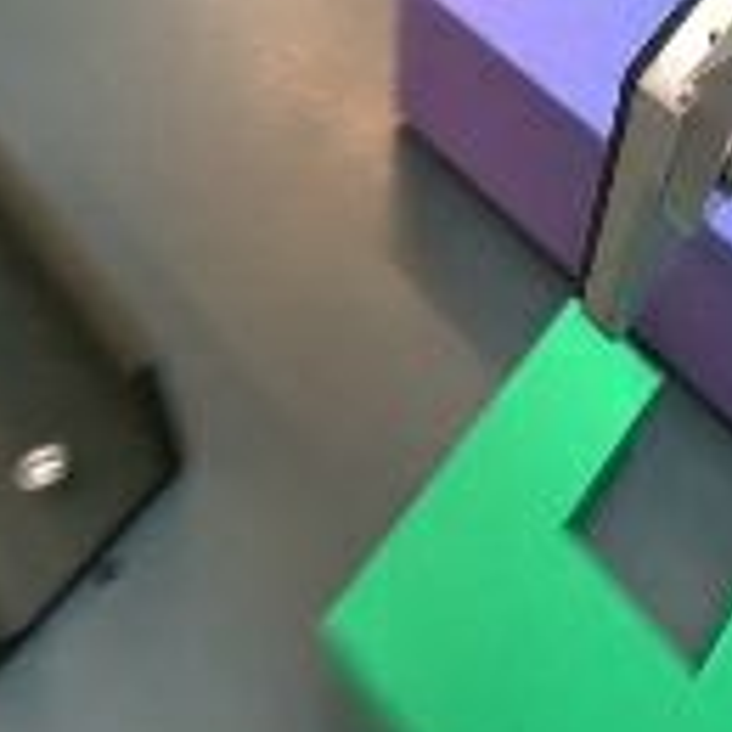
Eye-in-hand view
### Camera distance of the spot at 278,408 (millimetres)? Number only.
270

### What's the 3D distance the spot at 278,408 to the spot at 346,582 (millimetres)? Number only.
46

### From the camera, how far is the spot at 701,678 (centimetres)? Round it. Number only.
21

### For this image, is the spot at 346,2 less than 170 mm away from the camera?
No.

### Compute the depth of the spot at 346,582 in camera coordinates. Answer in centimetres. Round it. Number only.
25

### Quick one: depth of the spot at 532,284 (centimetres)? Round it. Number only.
29

